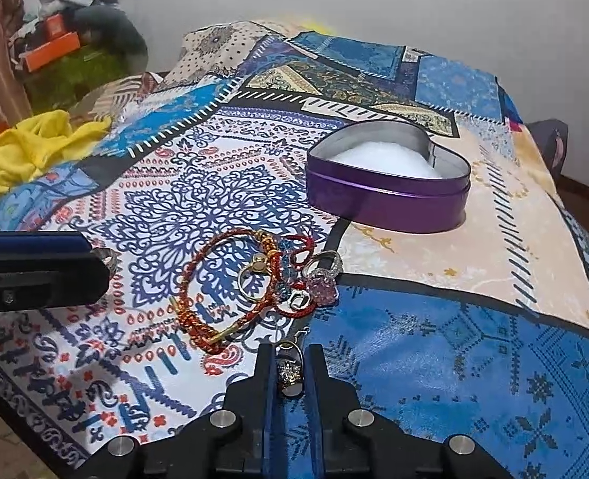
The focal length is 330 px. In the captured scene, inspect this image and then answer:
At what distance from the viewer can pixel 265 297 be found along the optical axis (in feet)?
0.469

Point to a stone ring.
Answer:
(290, 372)

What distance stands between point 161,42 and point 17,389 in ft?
6.006

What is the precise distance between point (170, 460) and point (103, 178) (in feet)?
0.703

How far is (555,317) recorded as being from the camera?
0.118 meters

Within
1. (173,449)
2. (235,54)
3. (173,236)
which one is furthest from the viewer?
(235,54)

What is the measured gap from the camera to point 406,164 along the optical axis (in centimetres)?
20.9

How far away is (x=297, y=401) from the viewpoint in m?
0.107

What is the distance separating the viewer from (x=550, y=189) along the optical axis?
426 mm

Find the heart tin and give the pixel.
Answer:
[390,190]

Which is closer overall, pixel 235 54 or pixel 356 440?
pixel 356 440

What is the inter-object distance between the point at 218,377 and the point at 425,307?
9.0 centimetres

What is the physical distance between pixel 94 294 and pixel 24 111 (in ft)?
6.308

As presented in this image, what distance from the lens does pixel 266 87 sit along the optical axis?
1.116 feet

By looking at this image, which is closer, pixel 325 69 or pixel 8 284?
pixel 8 284

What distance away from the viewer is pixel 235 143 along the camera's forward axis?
0.278 metres

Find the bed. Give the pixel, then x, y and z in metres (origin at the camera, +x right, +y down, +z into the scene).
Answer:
[480, 349], at (0.075, 0.042, 0.110)

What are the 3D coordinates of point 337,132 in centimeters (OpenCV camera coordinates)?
(3.0, -7.5, 21.8)

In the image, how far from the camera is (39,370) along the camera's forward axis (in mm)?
100

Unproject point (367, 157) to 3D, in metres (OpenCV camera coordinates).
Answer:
(0.050, -0.056, 0.215)
